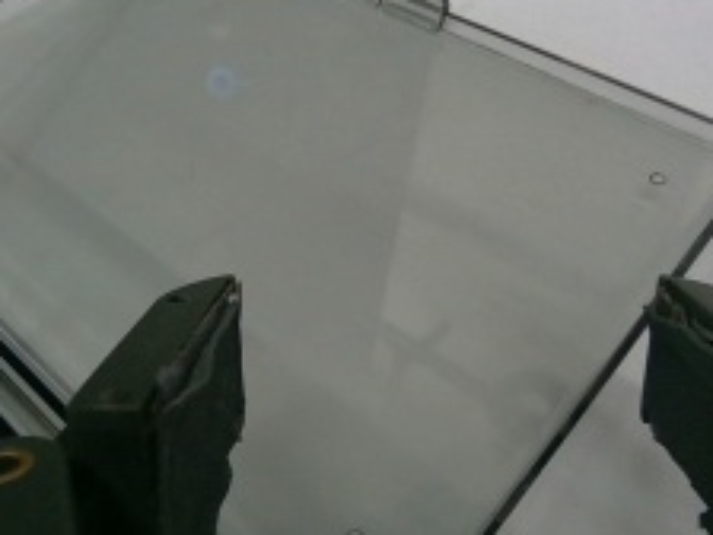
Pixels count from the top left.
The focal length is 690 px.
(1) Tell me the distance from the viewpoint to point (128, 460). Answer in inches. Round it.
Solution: It's about 3 in away.
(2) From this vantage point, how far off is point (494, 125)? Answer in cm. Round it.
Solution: 16 cm.
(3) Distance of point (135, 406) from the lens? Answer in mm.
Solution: Close to 67 mm.
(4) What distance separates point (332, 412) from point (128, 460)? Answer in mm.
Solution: 77 mm or so.
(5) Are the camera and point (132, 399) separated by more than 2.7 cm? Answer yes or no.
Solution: yes
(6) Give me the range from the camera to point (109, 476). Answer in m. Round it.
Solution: Somewhere near 0.07 m.
